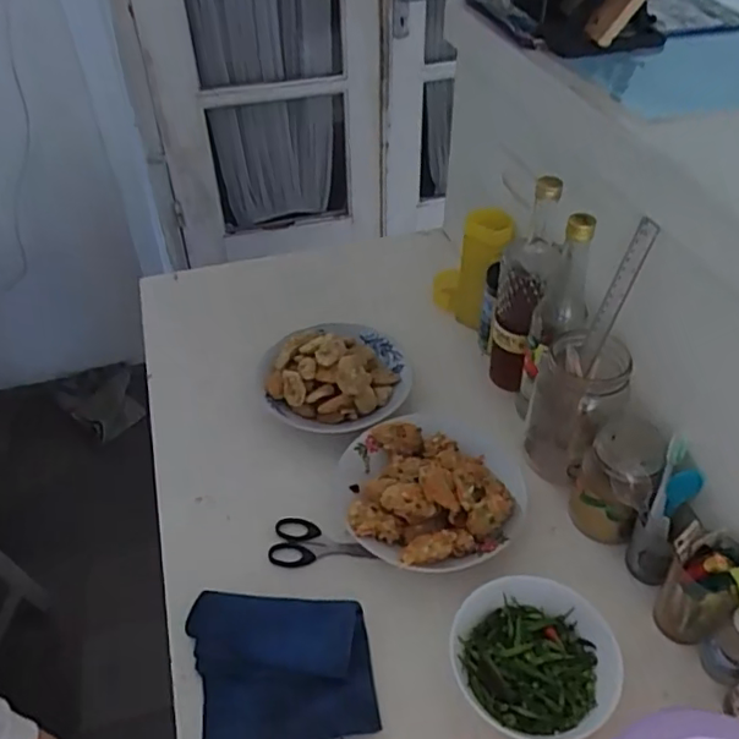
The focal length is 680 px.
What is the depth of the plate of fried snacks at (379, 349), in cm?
87.0
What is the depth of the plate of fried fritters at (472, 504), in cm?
74.2
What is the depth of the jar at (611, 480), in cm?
70.8
